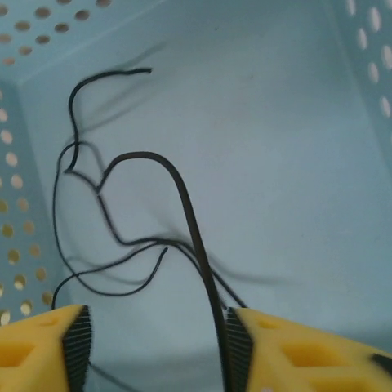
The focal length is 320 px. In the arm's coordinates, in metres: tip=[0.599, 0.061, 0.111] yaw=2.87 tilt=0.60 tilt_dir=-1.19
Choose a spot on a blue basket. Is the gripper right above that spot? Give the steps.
Blue basket: at (304, 164)
Going straight down, the gripper lands at: (221, 266)
Error right in the image ≈ 0.041 m
Error up in the image ≈ 0.053 m
Image right, in the arm's axes = (cos(yaw), sin(yaw)) = (cos(2.87), sin(2.87)) = (-0.963, 0.268)
Image up, in the arm's axes = (-sin(yaw), cos(yaw)) = (-0.268, -0.963)
Move = error right × image right + error up × image up = 0.041 × (-0.963, 0.268) + 0.053 × (-0.268, -0.963) = (-0.054, -0.040) m
New position = tip + move = (0.599, 0.061) + (-0.054, -0.040) = (0.545, 0.021) m
Length of the move = √((-0.054)² + (-0.040)²) = 0.067 m
Lined up (within 0.02 m)? 0.067 ≥ 0.02, so no
